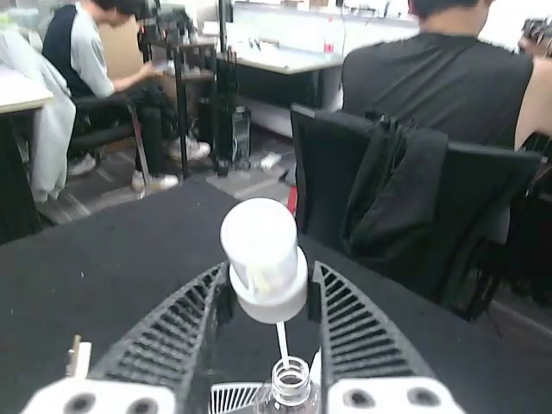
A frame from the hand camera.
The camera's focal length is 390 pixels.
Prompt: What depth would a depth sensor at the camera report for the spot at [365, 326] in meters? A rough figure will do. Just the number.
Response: 0.09

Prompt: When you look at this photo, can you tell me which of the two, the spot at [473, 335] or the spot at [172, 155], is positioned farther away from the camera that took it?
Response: spot at [172, 155]

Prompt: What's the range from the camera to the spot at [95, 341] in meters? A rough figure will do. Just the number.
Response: 0.45

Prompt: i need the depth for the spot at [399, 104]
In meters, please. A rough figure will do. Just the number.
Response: 0.66

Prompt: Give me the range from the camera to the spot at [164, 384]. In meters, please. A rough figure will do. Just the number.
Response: 0.08

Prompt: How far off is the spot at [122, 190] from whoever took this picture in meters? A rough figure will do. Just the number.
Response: 1.89

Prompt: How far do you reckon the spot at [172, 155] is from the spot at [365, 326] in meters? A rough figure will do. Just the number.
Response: 2.09

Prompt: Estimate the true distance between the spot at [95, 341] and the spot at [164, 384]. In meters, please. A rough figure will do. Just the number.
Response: 0.43

